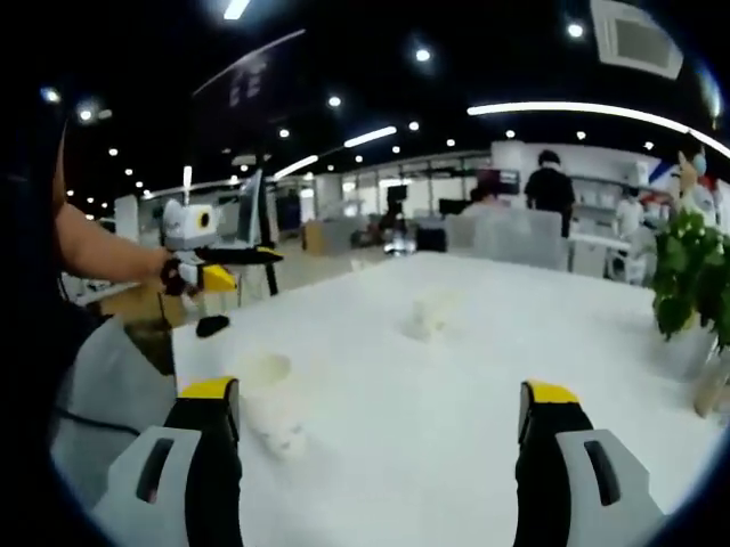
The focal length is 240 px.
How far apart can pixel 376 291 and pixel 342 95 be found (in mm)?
3571

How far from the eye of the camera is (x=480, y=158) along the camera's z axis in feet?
16.482

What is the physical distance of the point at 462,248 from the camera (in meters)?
2.148

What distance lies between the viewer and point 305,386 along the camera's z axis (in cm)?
32.7

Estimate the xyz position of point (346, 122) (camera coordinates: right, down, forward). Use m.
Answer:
(-0.573, -2.950, 3.911)

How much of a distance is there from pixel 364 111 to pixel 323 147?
191.8 centimetres

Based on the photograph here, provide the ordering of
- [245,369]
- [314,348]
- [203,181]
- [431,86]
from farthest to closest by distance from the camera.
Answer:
[203,181], [431,86], [314,348], [245,369]

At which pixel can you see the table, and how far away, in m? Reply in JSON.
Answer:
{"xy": [457, 455], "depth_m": 0.198}

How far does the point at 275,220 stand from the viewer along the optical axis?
19.009 ft

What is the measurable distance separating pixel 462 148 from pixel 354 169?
2810 millimetres

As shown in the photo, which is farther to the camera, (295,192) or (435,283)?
(295,192)

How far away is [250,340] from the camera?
17.96 inches

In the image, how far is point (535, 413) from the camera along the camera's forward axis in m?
0.068

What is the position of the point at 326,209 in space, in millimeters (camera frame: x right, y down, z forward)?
(-1224, -1679, 5746)

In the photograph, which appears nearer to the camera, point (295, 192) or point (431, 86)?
point (431, 86)

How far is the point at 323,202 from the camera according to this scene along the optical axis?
229.15 inches

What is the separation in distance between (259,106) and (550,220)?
120.4 centimetres

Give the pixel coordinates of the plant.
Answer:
[691,275]

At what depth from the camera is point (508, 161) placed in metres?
4.128
